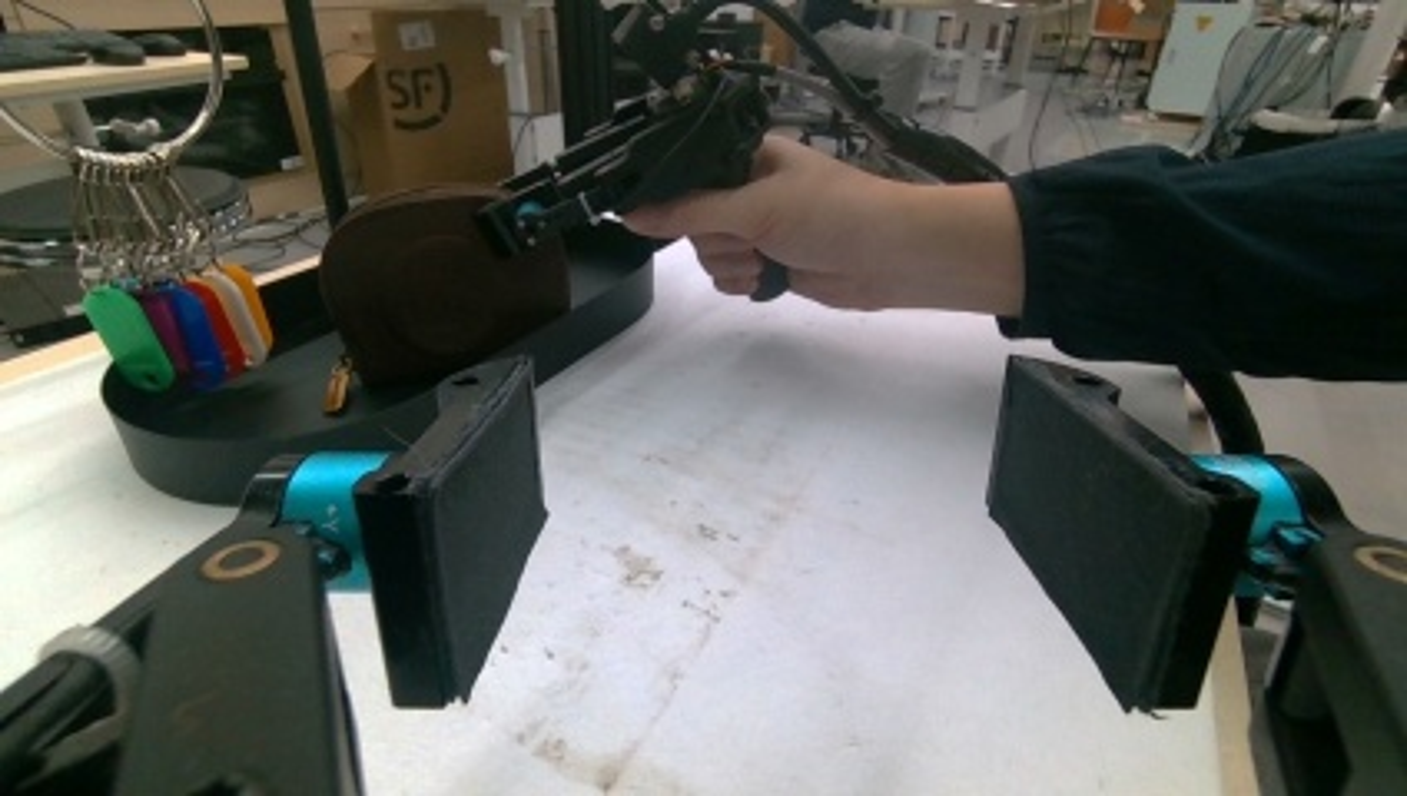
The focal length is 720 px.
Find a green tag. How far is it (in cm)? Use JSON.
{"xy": [121, 323], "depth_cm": 29.0}
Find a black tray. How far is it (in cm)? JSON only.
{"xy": [214, 446], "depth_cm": 25.7}
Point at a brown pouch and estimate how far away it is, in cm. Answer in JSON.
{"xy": [433, 303], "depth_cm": 33.3}
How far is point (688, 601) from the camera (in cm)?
23.9
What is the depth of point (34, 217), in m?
0.919
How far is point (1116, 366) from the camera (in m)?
0.390
